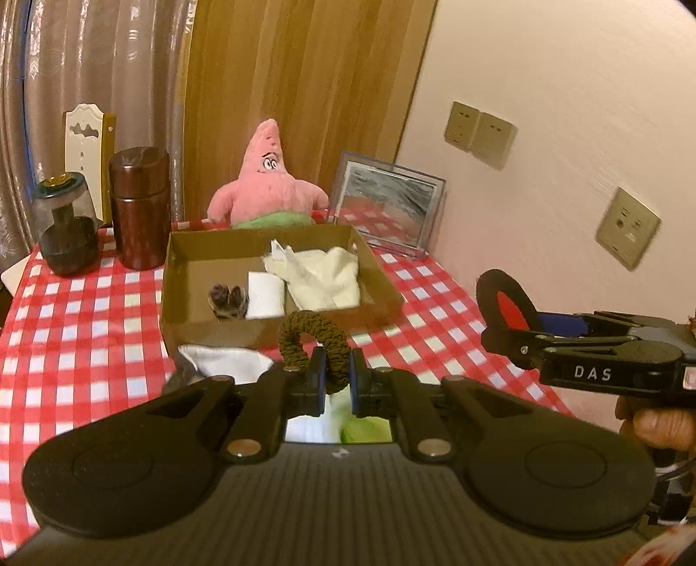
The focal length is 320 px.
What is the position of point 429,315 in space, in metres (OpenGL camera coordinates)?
(0.156, -0.068, -0.543)

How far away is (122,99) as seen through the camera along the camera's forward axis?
3.223 ft

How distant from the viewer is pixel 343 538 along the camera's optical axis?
38mm

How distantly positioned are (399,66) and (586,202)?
0.489 m

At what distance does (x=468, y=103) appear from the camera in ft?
1.776

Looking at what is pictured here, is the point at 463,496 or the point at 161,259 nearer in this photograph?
the point at 463,496

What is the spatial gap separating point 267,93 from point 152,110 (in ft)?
2.949

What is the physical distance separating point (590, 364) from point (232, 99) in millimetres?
642

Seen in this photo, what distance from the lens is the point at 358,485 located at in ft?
0.164

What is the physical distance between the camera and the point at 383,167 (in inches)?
24.39

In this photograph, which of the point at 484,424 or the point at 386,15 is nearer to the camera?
the point at 484,424

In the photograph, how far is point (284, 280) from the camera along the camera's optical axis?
1.679 feet

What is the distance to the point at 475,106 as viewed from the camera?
52.9 centimetres

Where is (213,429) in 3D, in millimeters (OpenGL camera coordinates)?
(-31, -38, -70)

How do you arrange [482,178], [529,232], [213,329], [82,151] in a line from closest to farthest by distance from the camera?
[213,329] < [529,232] < [482,178] < [82,151]

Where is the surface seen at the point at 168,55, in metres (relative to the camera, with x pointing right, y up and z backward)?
(-0.703, 0.908, -0.969)

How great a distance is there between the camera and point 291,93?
56.6cm

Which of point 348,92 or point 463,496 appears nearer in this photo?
point 463,496

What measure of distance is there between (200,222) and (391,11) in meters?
0.615

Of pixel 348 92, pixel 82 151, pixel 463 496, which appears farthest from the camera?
pixel 82 151

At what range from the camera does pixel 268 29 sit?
1.506ft

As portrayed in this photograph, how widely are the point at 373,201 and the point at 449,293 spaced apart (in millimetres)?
235

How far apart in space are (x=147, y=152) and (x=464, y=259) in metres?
0.619
